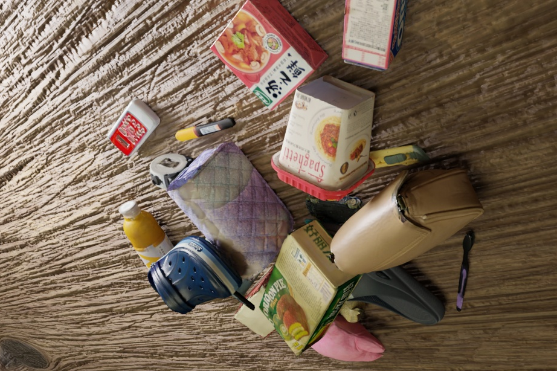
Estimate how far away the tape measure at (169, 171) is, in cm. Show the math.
Opposite edges: (182, 154), (154, 184)
Actual span parallel to the image plane: about 7.0 cm
Span in pixels = sqrt((182 - 154)^2 + (184 - 154)^2) = 41 px
Focal length: about 550 px
Depth = focal length * actual span / span in pixels = 550 * 7.0 / 41 = 93.9 cm
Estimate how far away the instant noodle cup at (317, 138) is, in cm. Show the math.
Opposite edges: (323, 76), (323, 200)
Actual span parallel to the image plane: about 15.8 cm
Span in pixels = 200 - 76 = 124 px
Depth = focal length * actual span / span in pixels = 550 * 15.8 / 124 = 70.1 cm
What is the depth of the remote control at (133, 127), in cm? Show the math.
Opposite edges: (149, 107), (116, 146)
Actual span parallel to the image plane: about 8.9 cm
Span in pixels = sqrt((149 - 116)^2 + (146 - 107)^2) = 51 px
Depth = focal length * actual span / span in pixels = 550 * 8.9 / 51 = 96.0 cm
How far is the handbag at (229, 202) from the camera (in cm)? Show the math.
Opposite edges: (192, 161), (275, 259)
Actual span parallel to the image plane: about 20.3 cm
Span in pixels = sqrt((275 - 192)^2 + (259 - 161)^2) = 128 px
Depth = focal length * actual span / span in pixels = 550 * 20.3 / 128 = 87.2 cm
